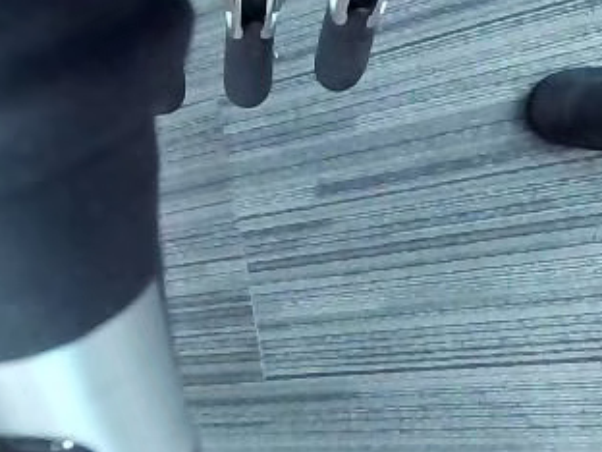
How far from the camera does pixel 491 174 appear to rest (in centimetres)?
59.5

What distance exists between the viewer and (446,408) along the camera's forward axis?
24.21 inches

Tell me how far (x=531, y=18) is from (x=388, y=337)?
0.322 metres

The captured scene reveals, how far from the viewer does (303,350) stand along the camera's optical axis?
2.118 feet

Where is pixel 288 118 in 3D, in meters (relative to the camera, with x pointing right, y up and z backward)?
(-0.016, 0.114, -0.635)

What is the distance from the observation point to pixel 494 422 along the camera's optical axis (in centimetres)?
60.6

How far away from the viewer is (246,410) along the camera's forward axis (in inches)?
26.19

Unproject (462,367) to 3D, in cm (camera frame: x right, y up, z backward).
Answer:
(15.1, -13.7, -60.9)

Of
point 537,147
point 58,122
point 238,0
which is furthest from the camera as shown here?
point 537,147

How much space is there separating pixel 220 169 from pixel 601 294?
37.8 cm

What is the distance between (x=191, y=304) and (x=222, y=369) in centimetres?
8.3

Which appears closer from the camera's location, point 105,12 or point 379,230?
point 105,12

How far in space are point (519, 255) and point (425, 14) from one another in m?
0.244

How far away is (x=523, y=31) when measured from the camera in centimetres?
58.2

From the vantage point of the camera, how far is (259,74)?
0.595 ft

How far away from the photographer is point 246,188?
2.135 feet

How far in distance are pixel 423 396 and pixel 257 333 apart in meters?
0.179

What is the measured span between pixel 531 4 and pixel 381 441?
0.439 m

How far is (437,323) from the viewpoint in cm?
61.2

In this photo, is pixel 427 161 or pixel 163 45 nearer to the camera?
pixel 163 45

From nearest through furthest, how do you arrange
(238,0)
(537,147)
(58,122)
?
(58,122), (238,0), (537,147)

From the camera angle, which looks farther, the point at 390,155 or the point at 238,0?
the point at 390,155

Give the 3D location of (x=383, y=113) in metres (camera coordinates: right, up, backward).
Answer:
(0.077, 0.112, -0.613)
